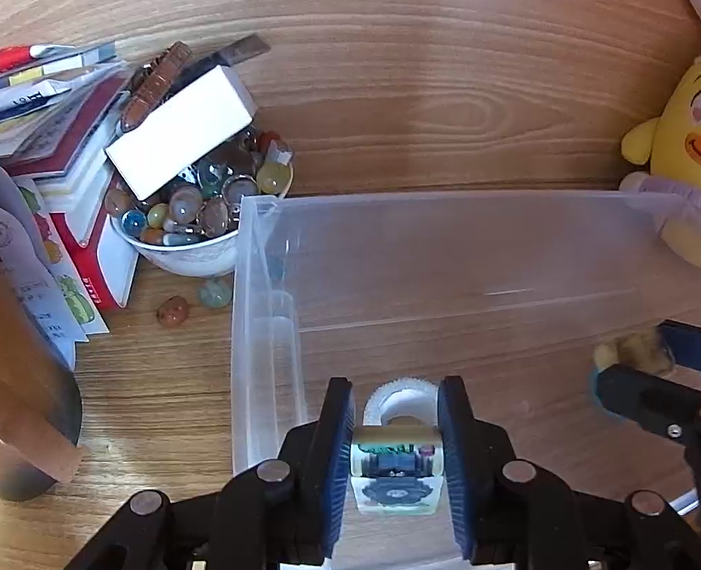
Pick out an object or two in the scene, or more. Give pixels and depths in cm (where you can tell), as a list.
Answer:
- clear plastic bin (288, 279)
- small printed tape dispenser (396, 470): 10.5 cm

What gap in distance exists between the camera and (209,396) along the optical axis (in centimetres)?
20.0

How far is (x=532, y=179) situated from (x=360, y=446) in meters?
0.300

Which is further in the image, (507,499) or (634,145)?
(634,145)

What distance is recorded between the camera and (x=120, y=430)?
0.184m

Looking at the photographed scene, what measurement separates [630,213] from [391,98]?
0.170m

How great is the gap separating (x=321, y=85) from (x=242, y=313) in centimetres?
18.0

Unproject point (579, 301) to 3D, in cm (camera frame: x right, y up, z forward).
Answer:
(14.4, -1.0, 24.2)

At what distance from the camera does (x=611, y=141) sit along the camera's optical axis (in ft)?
1.015

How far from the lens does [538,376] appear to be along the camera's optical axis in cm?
20.6

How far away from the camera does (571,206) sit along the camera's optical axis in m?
0.198

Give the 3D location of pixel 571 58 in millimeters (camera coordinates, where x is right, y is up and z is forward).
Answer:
(159, 169, 252)

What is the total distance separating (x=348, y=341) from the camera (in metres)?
0.222

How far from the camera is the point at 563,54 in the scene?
249 millimetres

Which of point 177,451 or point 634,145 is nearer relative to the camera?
point 177,451

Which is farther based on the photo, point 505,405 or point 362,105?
point 362,105

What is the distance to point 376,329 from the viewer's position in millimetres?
227

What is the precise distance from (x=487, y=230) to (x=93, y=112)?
0.210 metres
